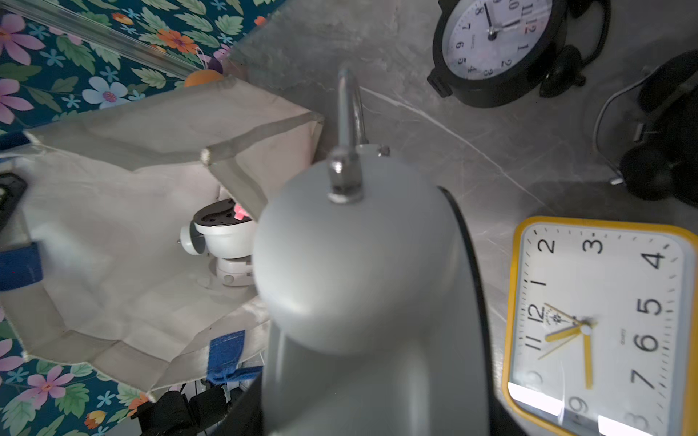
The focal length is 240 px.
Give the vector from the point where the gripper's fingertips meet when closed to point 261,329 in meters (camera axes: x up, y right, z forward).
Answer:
(-0.068, -0.108, 0.170)

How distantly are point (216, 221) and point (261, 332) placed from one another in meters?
0.15

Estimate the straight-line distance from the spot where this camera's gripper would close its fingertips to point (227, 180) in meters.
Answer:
0.16

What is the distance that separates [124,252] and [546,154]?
19.72 inches

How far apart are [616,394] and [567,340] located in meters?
0.03

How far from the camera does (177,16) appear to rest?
539 millimetres

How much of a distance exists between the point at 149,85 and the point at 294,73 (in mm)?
528

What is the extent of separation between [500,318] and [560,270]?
0.262 feet

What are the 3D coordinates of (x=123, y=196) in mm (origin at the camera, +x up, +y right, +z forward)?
(21, -320, 328)

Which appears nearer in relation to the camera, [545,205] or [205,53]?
[545,205]

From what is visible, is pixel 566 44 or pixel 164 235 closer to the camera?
pixel 566 44

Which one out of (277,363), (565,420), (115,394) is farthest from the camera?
(115,394)

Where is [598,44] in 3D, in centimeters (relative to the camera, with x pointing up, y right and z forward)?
(12.8, 19.3, 19.7)

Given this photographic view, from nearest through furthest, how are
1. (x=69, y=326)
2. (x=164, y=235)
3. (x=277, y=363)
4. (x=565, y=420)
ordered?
(x=277, y=363), (x=565, y=420), (x=69, y=326), (x=164, y=235)

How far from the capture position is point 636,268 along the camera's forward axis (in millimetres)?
151

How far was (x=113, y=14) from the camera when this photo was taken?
1.807 feet

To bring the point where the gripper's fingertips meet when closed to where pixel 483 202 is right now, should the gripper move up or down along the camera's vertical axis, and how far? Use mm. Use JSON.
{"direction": "up", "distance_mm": 60}

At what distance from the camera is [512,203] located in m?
0.23

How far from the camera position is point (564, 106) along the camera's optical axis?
8.25 inches

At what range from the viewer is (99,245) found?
0.998 feet

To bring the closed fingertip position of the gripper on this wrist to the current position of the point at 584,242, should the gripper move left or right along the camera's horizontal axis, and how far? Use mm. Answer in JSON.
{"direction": "right", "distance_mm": 154}

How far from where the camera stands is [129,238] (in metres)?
0.33

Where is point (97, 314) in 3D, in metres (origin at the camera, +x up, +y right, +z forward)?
(-0.112, -0.308, 0.286)

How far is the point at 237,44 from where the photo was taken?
598 millimetres

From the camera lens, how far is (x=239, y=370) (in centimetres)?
7.3

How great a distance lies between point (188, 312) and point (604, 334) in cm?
44.2

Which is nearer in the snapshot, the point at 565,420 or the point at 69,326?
the point at 565,420
